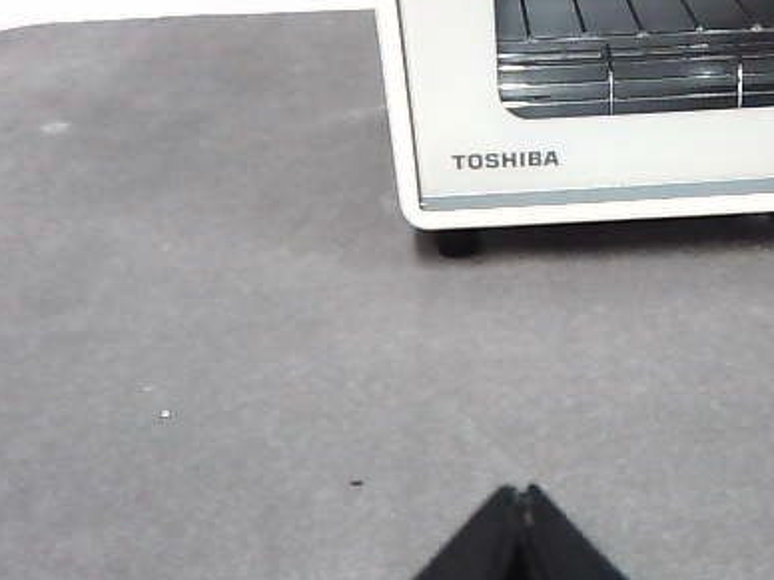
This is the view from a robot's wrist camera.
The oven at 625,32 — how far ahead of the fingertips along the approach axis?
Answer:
It's 9.4 inches.
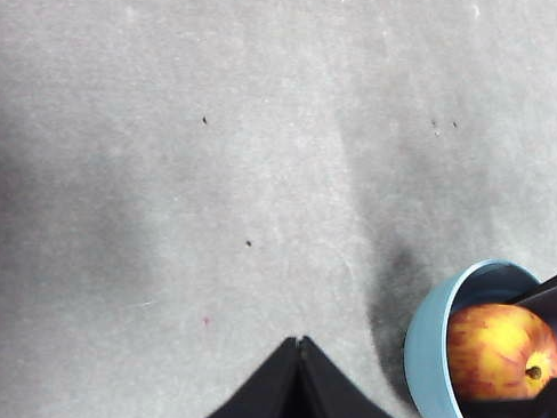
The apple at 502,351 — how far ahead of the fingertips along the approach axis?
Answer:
It's 5.3 inches.
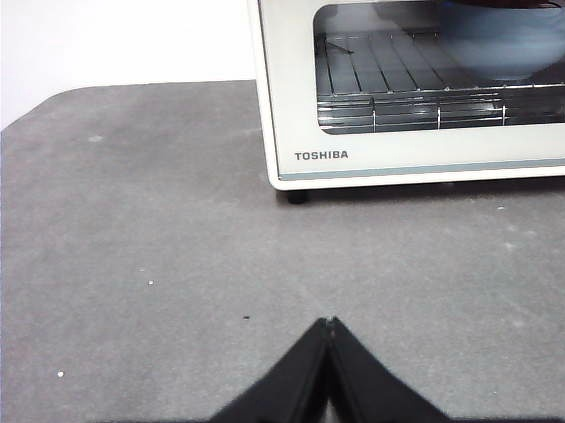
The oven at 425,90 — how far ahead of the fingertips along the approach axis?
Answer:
It's 9.5 inches.
